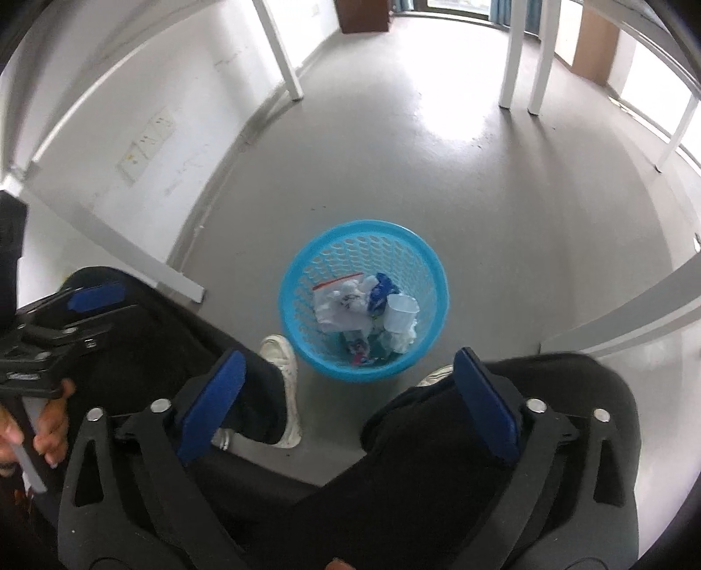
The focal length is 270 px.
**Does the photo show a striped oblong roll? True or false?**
false

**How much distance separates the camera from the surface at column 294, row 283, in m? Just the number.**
0.468

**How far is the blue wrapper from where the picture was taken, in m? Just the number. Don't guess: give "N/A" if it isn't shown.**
0.545

